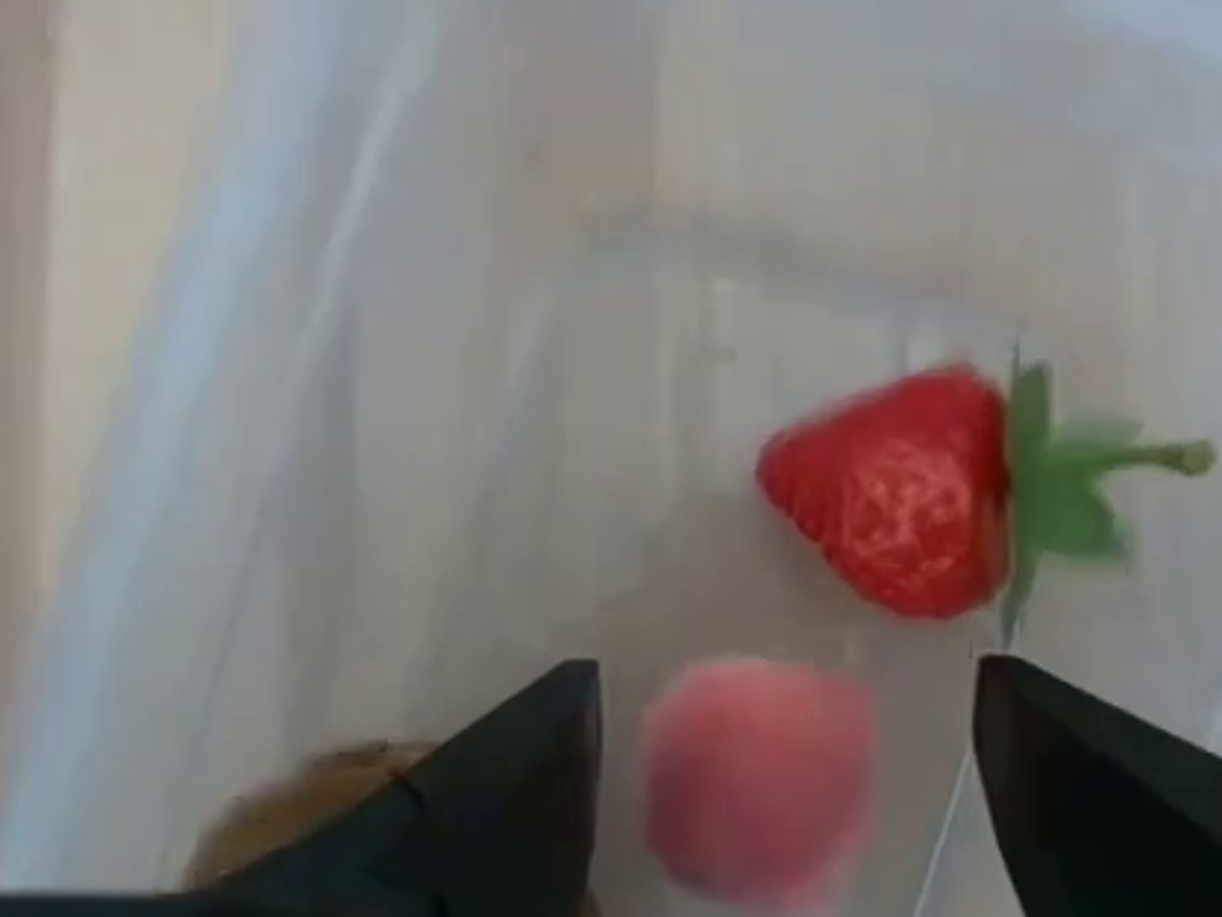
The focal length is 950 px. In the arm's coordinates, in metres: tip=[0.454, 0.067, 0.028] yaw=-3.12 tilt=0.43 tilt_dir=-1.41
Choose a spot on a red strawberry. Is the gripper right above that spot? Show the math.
Red strawberry: at (903, 489)
Spot straight below the gripper: (780, 673)
Offset right in the image ≈ 0.014 m
Offset up in the image ≈ 0.024 m
Image right, in the arm's axes = (cos(yaw), sin(yaw)) = (cos(-3.12), sin(-3.12)) = (-1.000, -0.022)
Image up, in the arm's axes = (-sin(yaw), cos(yaw)) = (0.022, -1.000)
Move = offset right * image right + offset up * image up = 0.014 * (-1.000, -0.022) + 0.024 * (0.022, -1.000) = (-0.013, -0.024) m
Target = tip + move = (0.454, 0.067) + (-0.013, -0.024) = (0.441, 0.043) m
Distance to move = sqrt((-0.013)^2 + (-0.024)^2) = 0.027 m
Lined up (within 0.02 m)? 0.027 >= 0.02, so no
